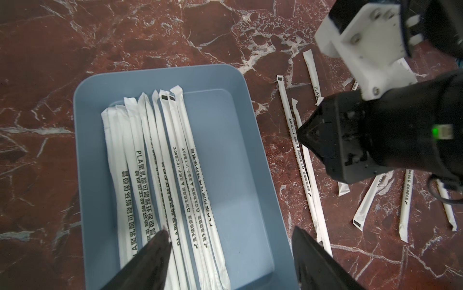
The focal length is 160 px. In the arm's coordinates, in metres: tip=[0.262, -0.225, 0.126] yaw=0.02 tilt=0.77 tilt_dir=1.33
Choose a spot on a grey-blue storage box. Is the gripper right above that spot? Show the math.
Grey-blue storage box: pixel (238, 181)
Going straight down, the gripper lands at: (209, 213)
Gap right in the image ~ 0.037 m
Gap up in the image ~ 0.036 m
Image right, in the arm's axes = (cos(yaw), sin(yaw)) = (cos(0.02), sin(0.02)) = (1.000, 0.020)
Image up, in the arm's axes = (-sin(yaw), cos(yaw)) = (-0.020, 1.000)
Move = gap right * image right + gap up * image up = 0.037 * (1.000, 0.020) + 0.036 * (-0.020, 1.000) = (0.036, 0.037) m
Goal = tip + move = (0.262, -0.225) + (0.036, 0.037) = (0.298, -0.188) m
Length of the move = sqrt(0.036**2 + 0.037**2) = 0.052 m
Lined up (within 0.02 m)? 0.052 >= 0.02, so no
